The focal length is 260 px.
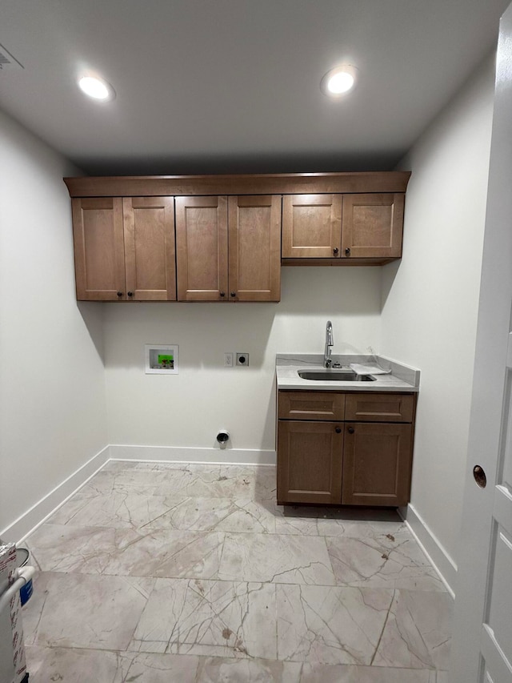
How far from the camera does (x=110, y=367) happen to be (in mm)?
2467

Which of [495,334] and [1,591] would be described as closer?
[495,334]

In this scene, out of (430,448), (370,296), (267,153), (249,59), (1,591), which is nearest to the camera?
(1,591)

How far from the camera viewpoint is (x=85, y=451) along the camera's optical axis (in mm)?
2195

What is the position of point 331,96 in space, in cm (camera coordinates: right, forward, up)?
(39, 138, 127)

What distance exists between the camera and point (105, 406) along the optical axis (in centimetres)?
247

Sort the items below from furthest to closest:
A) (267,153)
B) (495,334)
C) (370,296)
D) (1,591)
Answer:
(370,296) → (267,153) → (1,591) → (495,334)

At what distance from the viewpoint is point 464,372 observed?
129 cm

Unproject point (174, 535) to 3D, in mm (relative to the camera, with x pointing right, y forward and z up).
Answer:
(-512, 1653, -1208)

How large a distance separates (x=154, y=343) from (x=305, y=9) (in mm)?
2221

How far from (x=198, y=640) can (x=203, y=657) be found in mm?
65

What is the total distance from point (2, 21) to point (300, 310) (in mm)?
2151

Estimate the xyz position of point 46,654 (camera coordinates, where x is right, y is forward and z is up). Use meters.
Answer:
(-0.85, 1.08, -1.27)

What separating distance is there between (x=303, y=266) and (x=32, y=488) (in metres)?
2.50

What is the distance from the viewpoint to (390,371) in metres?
2.03

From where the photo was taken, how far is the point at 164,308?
7.84ft

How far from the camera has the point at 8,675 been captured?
905mm

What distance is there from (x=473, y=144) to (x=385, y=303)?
3.79 ft

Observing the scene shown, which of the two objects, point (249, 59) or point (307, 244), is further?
point (307, 244)

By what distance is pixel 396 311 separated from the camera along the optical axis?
79.4 inches

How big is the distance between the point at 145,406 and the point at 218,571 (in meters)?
1.48

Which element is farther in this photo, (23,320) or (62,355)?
(62,355)

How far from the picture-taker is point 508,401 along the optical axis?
0.69 m
